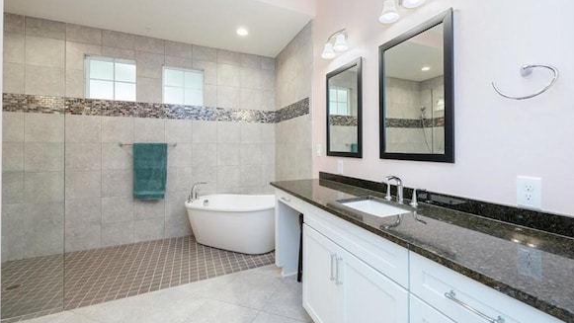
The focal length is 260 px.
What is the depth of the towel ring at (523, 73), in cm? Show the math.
Edges: (500, 96), (556, 67)
True size ≈ 24.7 cm
Size in the image = √((556 − 500)² + (96 − 67)²) = 63 px
Depth = focal length × true size ÷ size in the image = 260 × 24.7 ÷ 63 = 101.9 cm
